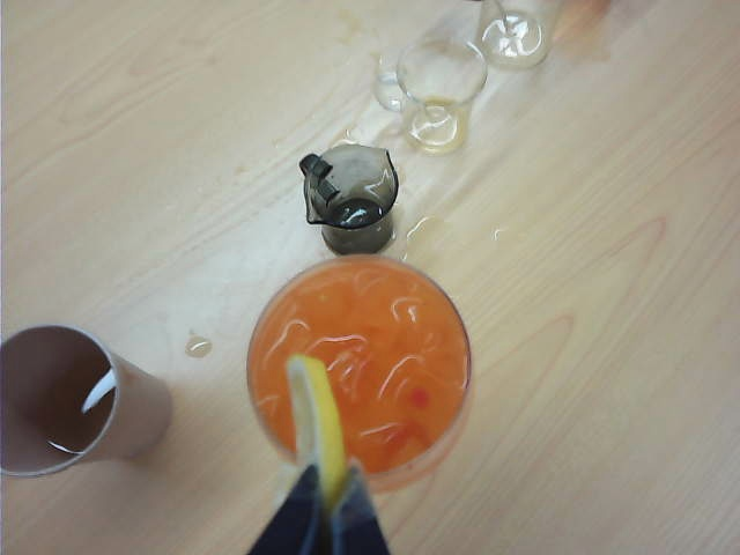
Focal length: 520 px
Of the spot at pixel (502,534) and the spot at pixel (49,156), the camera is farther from the spot at pixel (49,156).
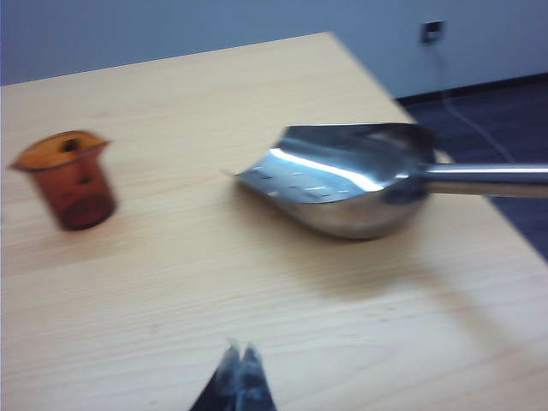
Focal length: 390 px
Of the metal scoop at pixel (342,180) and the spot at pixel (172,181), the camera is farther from the spot at pixel (172,181).
